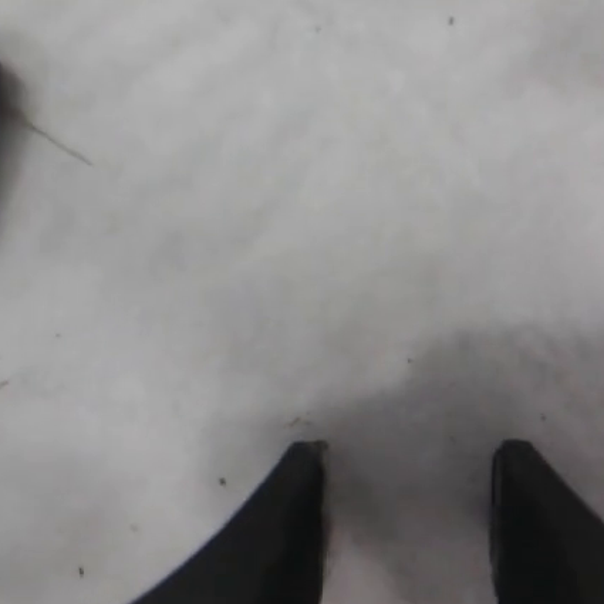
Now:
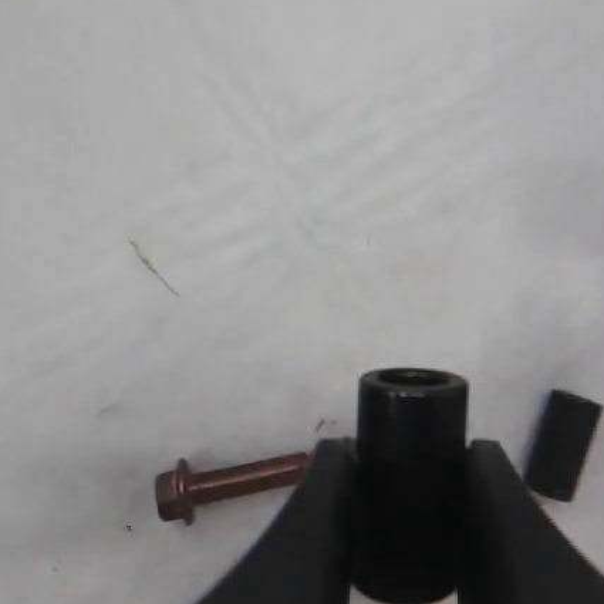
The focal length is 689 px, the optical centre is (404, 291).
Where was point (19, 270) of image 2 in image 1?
out of view
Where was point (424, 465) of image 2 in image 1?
moved
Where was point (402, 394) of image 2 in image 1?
moved
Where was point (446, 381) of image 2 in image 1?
moved
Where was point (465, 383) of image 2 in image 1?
moved
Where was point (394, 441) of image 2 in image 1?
moved
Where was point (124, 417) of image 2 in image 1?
[51, 398]
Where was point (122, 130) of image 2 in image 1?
out of view
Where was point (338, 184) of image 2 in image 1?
out of view
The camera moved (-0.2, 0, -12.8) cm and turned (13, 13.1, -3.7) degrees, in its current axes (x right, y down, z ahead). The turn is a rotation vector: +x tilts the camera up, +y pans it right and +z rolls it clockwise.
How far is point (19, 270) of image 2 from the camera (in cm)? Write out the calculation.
Same point in image 1: out of view, so can't triangulate
Depth by eye ≈ 22.4 cm
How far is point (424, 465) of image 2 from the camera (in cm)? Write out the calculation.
Same point in image 1: it moved, so can't triangulate
Depth by eye ≈ 10.4 cm
